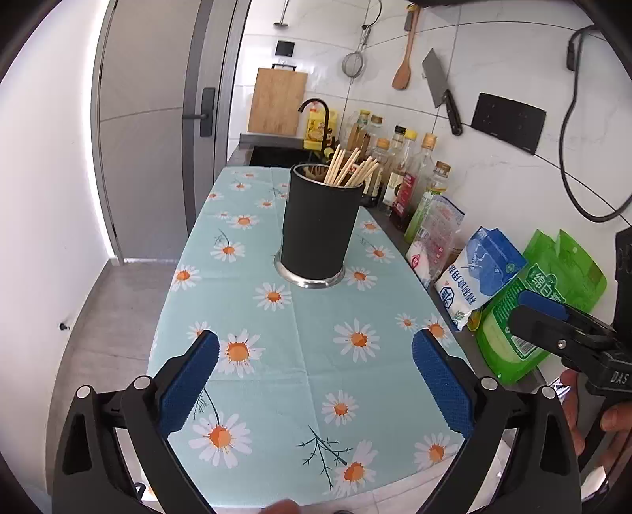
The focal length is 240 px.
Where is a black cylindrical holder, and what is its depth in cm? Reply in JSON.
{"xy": [321, 213], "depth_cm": 30.9}
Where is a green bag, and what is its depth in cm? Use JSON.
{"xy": [503, 352], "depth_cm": 27.8}
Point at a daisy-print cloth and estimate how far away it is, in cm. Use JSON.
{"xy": [315, 382], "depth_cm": 25.3}
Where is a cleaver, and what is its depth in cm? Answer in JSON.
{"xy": [437, 82], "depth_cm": 43.8}
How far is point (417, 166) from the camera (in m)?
0.507
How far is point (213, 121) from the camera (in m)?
1.051
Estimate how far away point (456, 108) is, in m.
0.408
